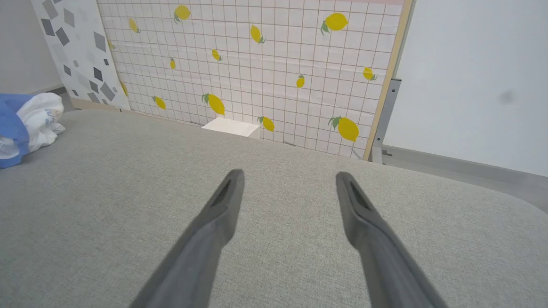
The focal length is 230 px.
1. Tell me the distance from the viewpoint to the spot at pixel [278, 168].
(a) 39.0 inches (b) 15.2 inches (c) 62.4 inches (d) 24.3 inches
(b) 15.2 inches
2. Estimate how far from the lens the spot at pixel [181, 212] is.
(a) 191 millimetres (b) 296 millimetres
(b) 296 millimetres
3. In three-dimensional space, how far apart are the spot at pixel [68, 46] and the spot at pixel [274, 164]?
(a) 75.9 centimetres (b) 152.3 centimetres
(b) 152.3 centimetres
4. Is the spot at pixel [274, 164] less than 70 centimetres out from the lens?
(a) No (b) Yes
(b) Yes
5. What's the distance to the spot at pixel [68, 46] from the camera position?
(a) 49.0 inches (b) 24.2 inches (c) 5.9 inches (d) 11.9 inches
(a) 49.0 inches
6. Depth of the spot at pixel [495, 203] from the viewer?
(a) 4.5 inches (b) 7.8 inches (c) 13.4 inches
(c) 13.4 inches
